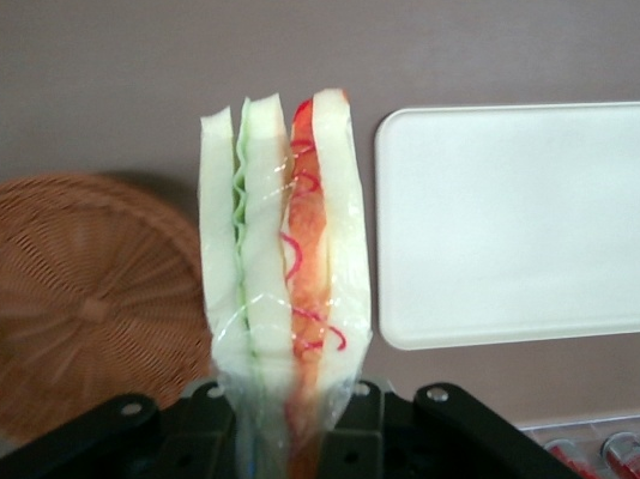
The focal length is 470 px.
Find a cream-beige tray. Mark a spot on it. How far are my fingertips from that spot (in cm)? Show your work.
Where the fingertips would meet: pixel (315, 349), depth ≈ 16.3 cm
Cream-beige tray: pixel (549, 220), depth ≈ 51.4 cm
Ahead = object depth - fingertip depth = 51.4 - 16.3 = 35.1 cm
Right of the fingertips ≈ 23.4 cm
Down from the fingertips ≈ -3.0 cm
Distance = √(ahead² + right² + down²) = √(35.1² + 23.4² + (-3.0)²) = 42.3 cm
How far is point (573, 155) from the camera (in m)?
0.502
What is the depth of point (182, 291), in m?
0.486
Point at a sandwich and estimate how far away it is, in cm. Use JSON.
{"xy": [285, 267], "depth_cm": 12.6}
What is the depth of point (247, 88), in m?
0.463
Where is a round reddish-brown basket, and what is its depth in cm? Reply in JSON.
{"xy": [72, 303], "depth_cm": 48.0}
